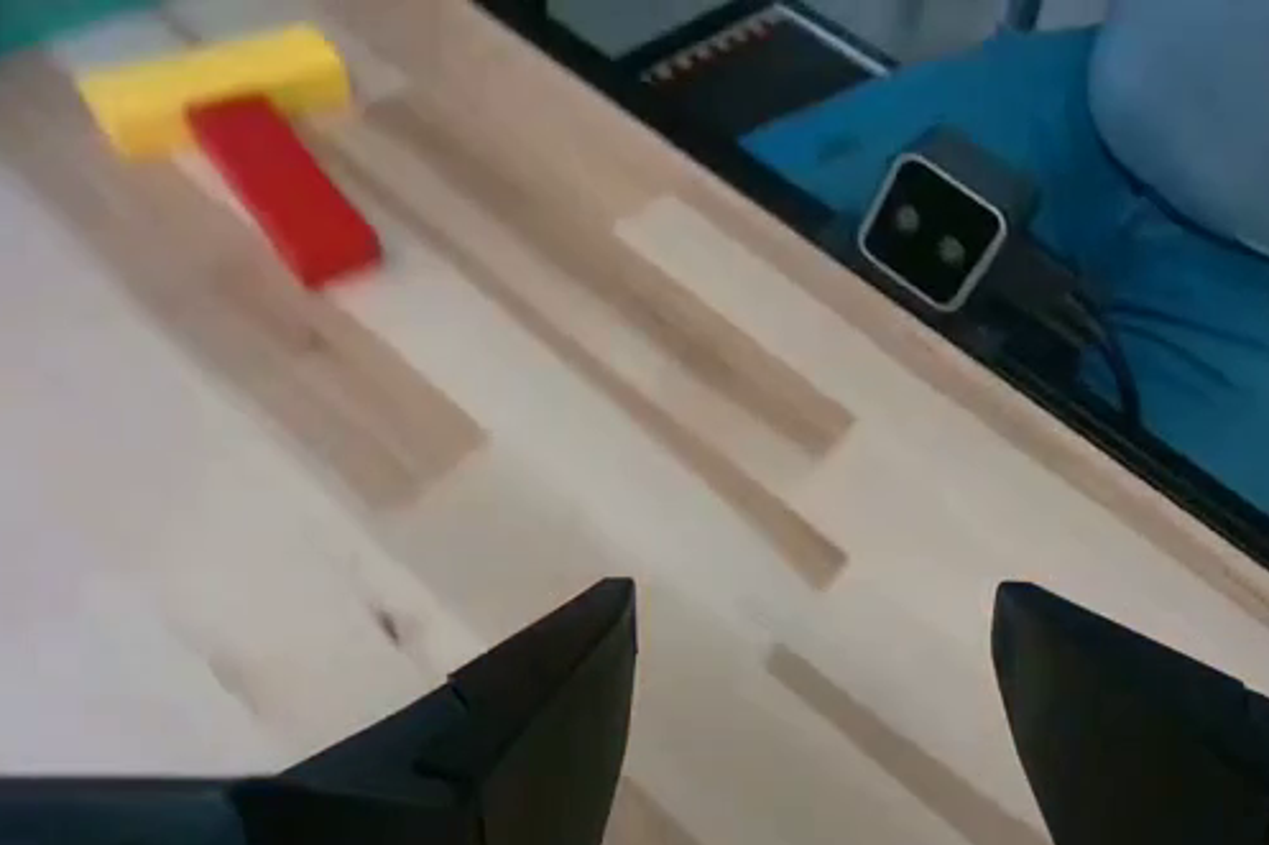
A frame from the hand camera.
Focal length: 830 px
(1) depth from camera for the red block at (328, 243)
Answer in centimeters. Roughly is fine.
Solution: 25 centimeters
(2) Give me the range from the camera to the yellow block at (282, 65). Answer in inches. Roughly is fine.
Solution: 11 inches
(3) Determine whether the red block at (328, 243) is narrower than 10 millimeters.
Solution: no
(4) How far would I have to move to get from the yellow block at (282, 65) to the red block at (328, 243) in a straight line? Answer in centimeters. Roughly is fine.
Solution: 9 centimeters
